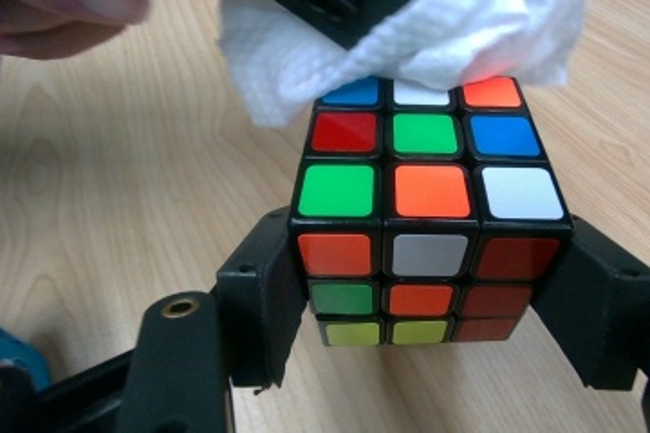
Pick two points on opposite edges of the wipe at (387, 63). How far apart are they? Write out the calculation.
Real size: about 9.5 cm
Edge pixels: (228, 63), (566, 63)
Apparent size = 566 - 228 = 338 px
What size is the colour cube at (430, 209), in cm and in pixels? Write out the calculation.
Real size: about 4.9 cm
Edge pixels: (291, 213), (565, 206)
Apparent size = sqrt((565 - 291)^2 + (213 - 206)^2) = 274 px
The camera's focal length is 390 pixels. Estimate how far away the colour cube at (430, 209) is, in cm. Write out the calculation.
Depth = focal length * real size / apparent size = 390 * 4.9 / 274 = 7.0 cm
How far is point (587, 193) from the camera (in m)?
0.20
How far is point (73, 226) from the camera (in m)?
0.19
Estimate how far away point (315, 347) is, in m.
0.15
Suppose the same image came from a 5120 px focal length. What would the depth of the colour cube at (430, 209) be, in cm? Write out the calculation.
Depth = focal length * real size / apparent size = 5120 * 4.9 / 274 = 91.6 cm
